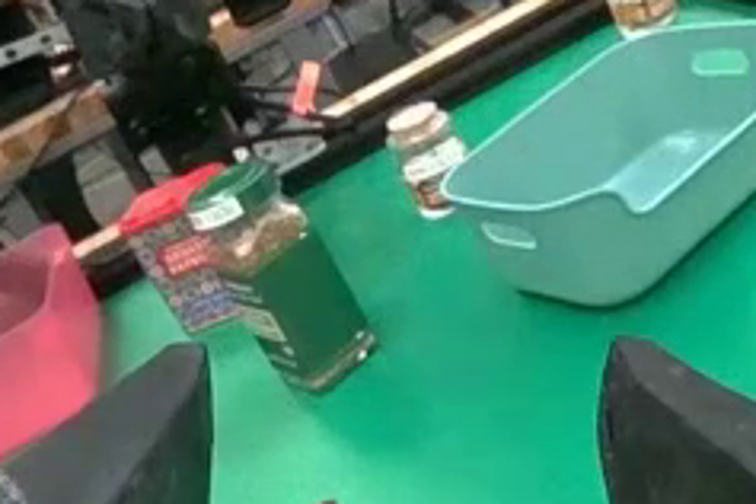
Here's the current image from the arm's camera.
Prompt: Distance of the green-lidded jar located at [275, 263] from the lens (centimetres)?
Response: Estimated at 47.4cm.

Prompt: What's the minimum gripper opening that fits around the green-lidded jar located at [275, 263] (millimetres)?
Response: Somewhere near 47mm.

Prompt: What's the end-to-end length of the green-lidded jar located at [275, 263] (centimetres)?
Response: 11.2cm.

